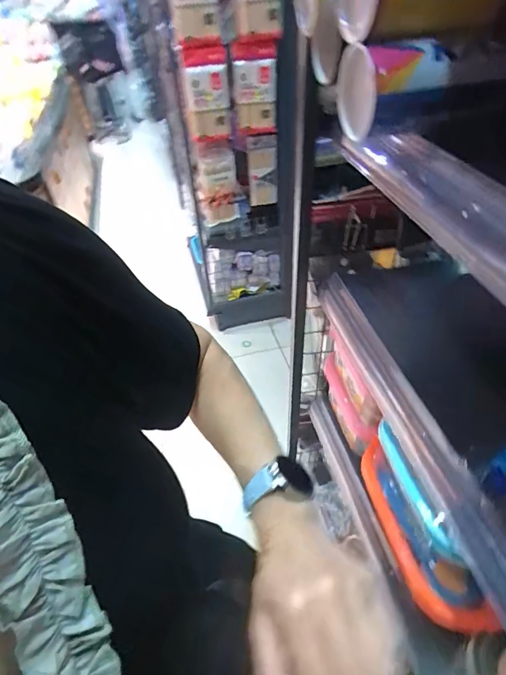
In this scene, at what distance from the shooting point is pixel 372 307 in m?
0.632

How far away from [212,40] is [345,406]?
3.599 ft

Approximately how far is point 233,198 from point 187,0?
0.563 m

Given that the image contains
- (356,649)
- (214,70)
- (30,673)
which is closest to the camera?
(30,673)

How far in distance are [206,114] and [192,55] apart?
151 millimetres

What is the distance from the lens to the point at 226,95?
1.247 metres

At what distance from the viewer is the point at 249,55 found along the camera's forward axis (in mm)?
1201

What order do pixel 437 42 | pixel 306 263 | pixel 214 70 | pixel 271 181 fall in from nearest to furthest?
pixel 437 42 < pixel 306 263 < pixel 214 70 < pixel 271 181

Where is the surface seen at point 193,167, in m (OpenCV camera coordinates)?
(-0.212, -0.607, 1.470)

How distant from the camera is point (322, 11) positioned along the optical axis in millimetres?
380

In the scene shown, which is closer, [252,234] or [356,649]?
[356,649]

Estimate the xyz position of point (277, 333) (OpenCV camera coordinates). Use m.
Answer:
(0.114, -0.020, 1.909)

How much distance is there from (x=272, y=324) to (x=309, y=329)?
3.814 feet

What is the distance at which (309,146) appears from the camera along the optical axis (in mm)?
548

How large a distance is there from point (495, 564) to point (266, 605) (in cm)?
22.1

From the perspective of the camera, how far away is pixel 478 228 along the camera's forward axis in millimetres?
307

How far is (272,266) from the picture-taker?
70.35 inches

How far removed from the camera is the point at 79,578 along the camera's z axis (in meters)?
0.191

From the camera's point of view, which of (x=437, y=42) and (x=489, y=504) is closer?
(x=437, y=42)

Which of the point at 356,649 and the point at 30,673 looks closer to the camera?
the point at 30,673

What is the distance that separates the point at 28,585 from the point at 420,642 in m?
0.571

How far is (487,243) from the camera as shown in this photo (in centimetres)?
30.6

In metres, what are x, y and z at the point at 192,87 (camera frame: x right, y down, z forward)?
(-0.179, -0.742, 1.222)
